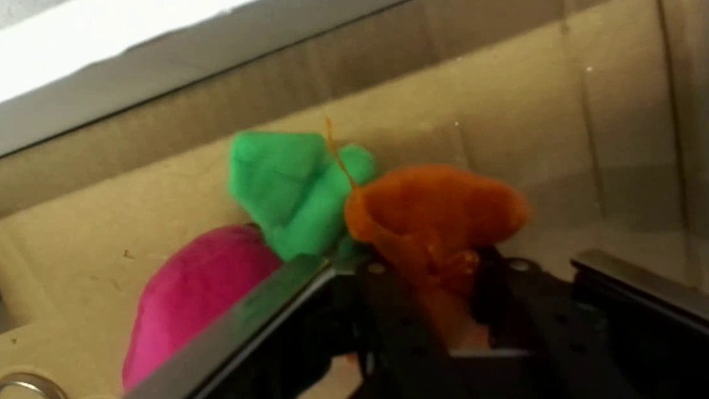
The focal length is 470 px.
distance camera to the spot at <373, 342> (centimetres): 10.3
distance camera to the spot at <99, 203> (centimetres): 17.2
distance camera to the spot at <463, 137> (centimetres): 15.7
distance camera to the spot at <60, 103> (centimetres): 11.0
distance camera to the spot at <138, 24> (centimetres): 8.5
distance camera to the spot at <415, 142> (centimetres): 15.9
